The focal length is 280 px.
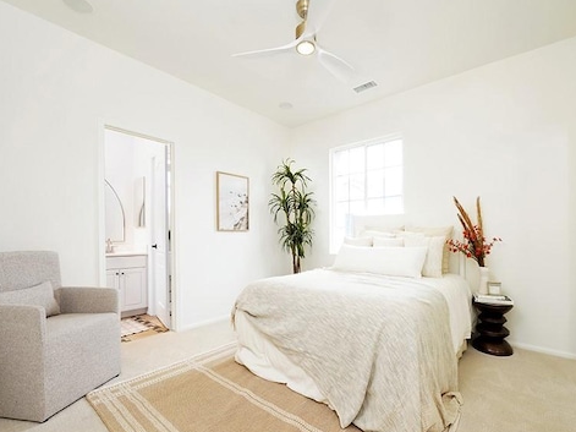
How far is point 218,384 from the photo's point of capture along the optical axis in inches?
78.1

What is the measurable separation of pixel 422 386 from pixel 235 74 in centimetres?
343

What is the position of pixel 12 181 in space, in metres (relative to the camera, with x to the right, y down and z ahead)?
(-2.15, -0.24, 2.44)

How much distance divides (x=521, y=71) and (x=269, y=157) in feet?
10.4

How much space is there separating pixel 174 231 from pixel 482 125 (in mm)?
3568

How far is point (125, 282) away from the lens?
13.0ft

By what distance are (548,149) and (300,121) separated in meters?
3.19

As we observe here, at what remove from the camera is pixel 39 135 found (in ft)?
8.53

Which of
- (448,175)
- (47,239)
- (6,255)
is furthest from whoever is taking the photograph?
(448,175)

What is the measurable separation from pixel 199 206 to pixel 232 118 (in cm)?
134

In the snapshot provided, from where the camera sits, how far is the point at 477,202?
287cm

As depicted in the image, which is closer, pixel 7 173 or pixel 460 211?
pixel 7 173

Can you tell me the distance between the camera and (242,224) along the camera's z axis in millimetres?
4095

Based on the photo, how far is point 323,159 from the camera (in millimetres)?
4376

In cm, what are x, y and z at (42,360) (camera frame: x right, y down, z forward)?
(-139, 84, 165)

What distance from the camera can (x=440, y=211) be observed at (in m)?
3.12

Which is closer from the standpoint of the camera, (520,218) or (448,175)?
(520,218)

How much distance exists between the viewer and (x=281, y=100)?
3.99 m

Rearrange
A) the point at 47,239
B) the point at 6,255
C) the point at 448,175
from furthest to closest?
the point at 448,175, the point at 47,239, the point at 6,255

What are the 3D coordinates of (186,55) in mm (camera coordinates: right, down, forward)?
(-991, -1580, 3124)

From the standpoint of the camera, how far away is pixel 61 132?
8.90ft

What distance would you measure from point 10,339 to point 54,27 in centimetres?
257

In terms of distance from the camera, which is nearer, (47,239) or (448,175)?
(47,239)
